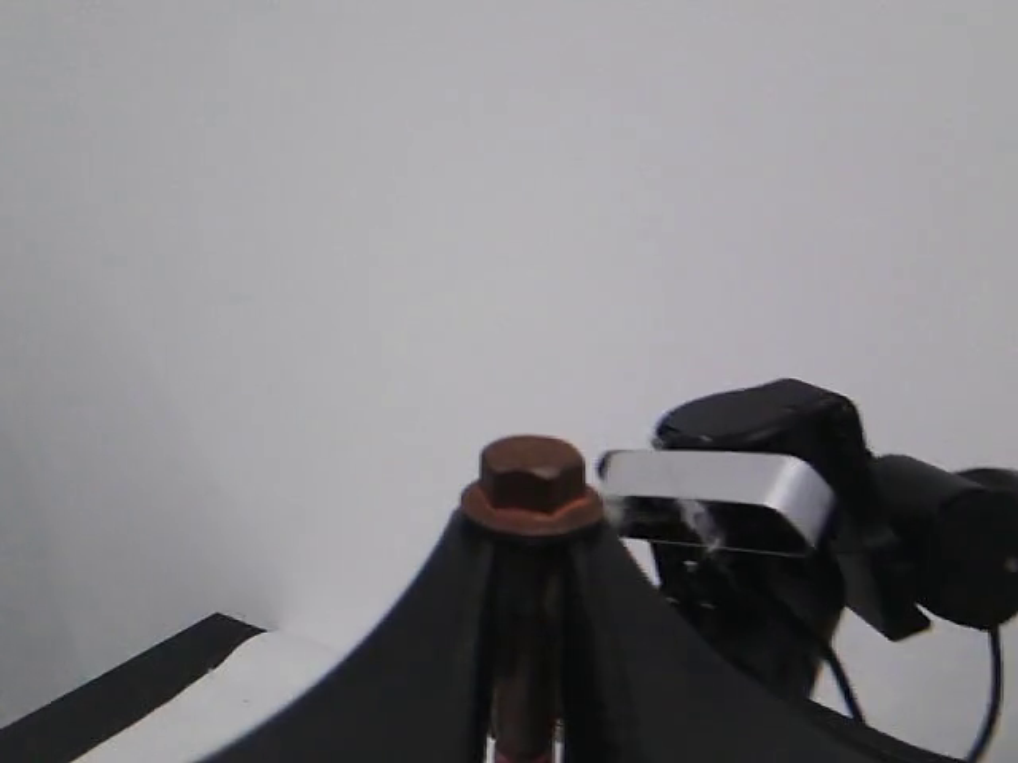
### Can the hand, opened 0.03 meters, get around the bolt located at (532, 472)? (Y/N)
Y.

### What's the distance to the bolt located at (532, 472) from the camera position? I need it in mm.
98

